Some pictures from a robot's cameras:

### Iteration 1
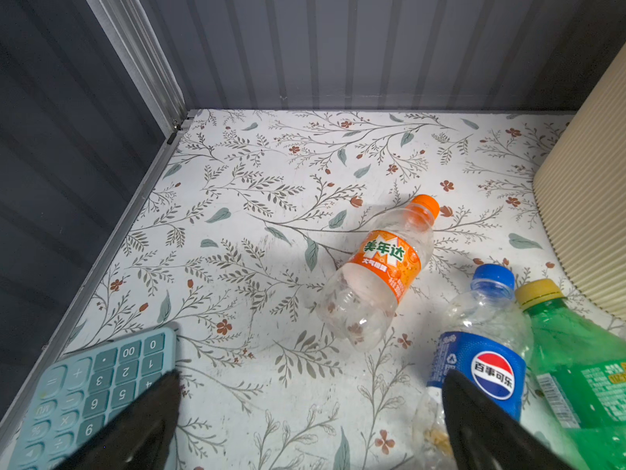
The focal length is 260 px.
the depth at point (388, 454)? It's roughly 202 mm from the lens.
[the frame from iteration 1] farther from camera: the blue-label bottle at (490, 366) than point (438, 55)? no

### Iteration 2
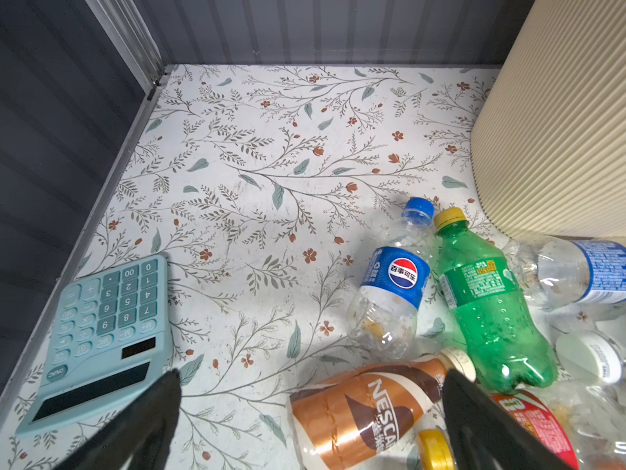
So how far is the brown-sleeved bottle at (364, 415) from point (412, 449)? Best guess: 82 mm.
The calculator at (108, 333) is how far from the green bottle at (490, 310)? Approximately 363 mm.
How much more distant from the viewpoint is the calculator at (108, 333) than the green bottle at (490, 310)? Approximately 39 mm.
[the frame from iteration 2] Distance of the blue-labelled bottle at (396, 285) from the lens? Roughly 235 mm from the viewpoint.
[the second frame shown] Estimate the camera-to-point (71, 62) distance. Around 371 mm.
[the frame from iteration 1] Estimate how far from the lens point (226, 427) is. The depth is 216 mm.
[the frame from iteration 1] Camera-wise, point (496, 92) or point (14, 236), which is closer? Point (14, 236) is in front.
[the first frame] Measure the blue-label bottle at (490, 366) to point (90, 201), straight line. roughly 474 mm
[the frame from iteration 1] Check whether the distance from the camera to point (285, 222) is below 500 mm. yes
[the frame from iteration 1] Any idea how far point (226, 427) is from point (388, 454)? It comes to 129 mm.
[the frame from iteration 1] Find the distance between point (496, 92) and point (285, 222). Close to 391 mm.
